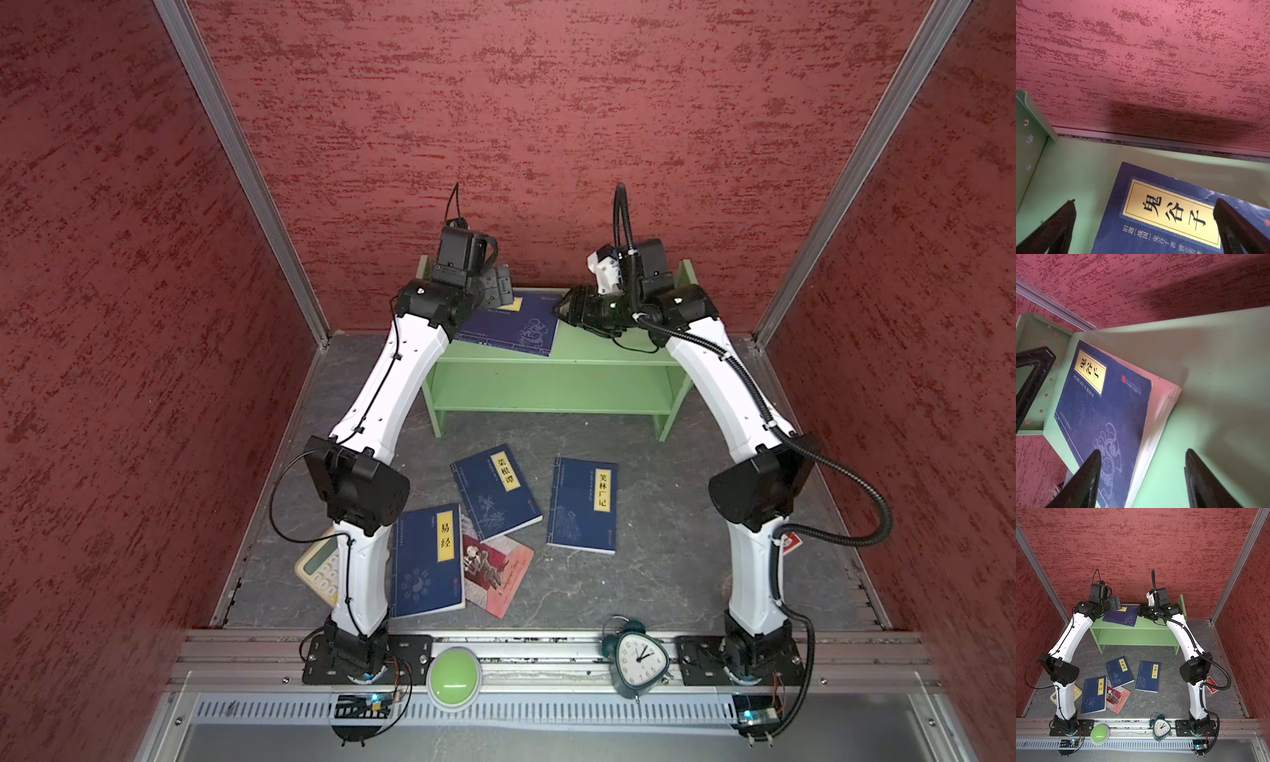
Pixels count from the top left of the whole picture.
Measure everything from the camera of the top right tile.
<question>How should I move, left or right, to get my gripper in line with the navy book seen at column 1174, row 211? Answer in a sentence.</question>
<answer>The navy book seen at column 1174, row 211 lies to the gripper's right.</answer>
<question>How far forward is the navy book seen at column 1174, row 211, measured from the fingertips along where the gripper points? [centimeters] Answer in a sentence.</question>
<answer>The navy book seen at column 1174, row 211 lies ahead of the gripper tips, along the gripper axis, by 2.5 cm.</answer>
